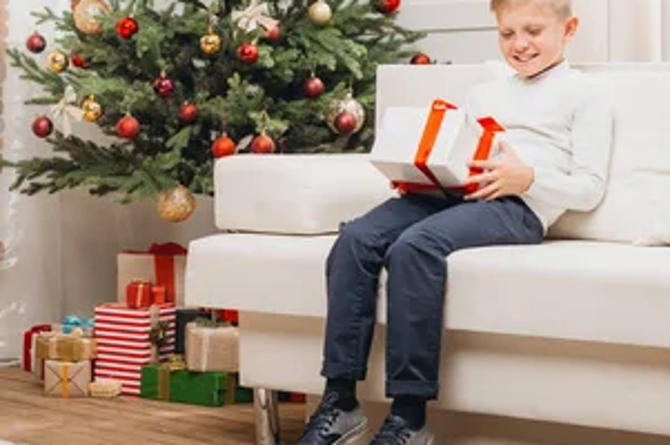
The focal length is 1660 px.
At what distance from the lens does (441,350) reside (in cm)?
296

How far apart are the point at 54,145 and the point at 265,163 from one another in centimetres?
133

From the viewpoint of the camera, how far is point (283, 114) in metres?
4.23

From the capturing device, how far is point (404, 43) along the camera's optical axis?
14.9 ft

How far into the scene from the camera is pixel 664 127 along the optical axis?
10.7 ft

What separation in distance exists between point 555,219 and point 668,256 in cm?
40

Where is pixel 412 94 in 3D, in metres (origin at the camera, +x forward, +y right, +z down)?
(3.63, 0.17, -0.28)

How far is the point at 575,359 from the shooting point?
282 centimetres

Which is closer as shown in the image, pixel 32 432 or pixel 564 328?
pixel 564 328

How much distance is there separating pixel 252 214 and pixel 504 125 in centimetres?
52

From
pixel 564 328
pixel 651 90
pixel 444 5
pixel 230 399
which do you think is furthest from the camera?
pixel 444 5

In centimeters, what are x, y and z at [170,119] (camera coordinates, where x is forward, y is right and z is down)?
(423, -42, -26)

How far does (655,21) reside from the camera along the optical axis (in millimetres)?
4190

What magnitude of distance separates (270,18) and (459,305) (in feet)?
4.87

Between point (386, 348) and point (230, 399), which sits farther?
point (230, 399)

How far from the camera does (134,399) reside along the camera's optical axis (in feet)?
13.2

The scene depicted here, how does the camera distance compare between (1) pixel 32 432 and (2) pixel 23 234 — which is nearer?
(1) pixel 32 432

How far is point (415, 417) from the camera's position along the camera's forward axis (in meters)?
2.90

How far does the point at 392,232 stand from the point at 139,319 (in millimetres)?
1266

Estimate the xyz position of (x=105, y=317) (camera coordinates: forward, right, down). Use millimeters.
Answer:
(4153, -574, 237)

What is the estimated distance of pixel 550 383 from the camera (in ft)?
9.33

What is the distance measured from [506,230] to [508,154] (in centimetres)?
15

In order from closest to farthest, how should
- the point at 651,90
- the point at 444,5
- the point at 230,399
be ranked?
the point at 651,90
the point at 230,399
the point at 444,5
